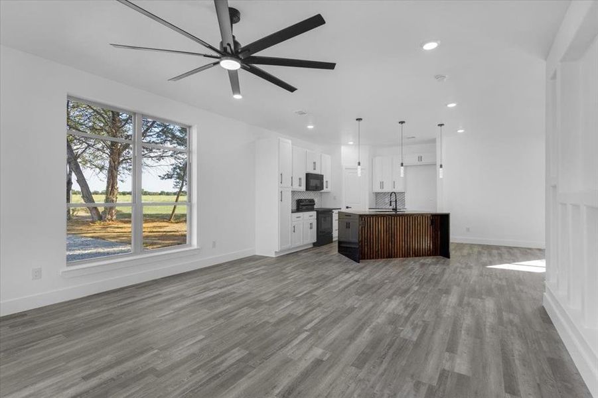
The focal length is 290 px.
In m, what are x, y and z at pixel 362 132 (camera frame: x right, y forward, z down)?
(1.54, 6.95, -1.60)

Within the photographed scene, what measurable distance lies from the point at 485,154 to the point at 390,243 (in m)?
3.97

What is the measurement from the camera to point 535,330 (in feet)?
8.51

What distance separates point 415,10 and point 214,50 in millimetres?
1702

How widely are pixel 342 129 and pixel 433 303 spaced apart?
4.39 metres

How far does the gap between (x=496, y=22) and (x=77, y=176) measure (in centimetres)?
495

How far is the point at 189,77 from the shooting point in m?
3.81

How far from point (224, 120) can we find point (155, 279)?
3102 mm

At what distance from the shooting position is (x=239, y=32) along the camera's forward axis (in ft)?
8.98

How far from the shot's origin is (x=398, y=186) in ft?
28.1

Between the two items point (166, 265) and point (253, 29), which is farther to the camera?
point (166, 265)

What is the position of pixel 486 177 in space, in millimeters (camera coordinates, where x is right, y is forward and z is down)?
(4818, 7395, -555)

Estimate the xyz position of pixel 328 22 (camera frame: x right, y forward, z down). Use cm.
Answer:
(27, 258, -158)

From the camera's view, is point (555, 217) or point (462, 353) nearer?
point (462, 353)

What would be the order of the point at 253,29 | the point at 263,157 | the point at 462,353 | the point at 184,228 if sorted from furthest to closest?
the point at 263,157 > the point at 184,228 > the point at 253,29 > the point at 462,353

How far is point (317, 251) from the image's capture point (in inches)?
259

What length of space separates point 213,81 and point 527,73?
4.05 meters

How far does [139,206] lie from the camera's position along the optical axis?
14.2ft

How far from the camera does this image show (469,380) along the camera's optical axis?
189 centimetres

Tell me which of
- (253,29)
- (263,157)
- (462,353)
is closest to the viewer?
(462,353)

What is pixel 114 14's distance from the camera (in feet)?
8.20

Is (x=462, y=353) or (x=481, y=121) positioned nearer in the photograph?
(x=462, y=353)

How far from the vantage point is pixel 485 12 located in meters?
2.41
